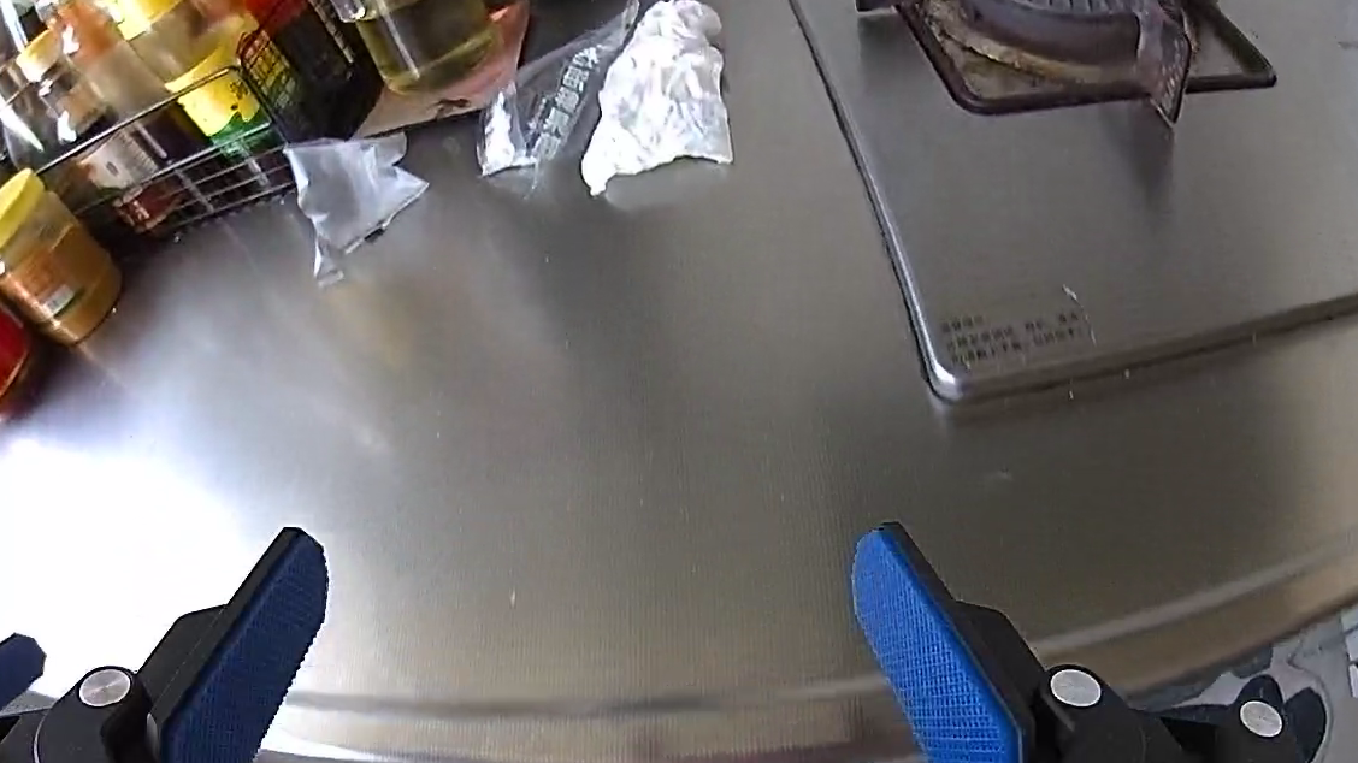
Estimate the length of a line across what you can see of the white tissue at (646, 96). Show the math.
Physical span ≈ 5.9 cm
Endpoints: (599, 100), (720, 90)
Apparent span = √((720 − 599)² + (100 − 90)²) = 121 px
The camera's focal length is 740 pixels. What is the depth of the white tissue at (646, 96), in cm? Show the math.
Distance = focal length × physical span / apparent span = 740 × 5.9 / 121 = 36.1 cm
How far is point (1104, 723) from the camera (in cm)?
6.0
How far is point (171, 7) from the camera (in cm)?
32.4
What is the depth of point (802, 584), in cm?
19.9
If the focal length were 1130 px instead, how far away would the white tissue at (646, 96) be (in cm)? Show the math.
Distance = focal length × physical span / apparent span = 1130 × 5.9 / 121 = 55.1 cm
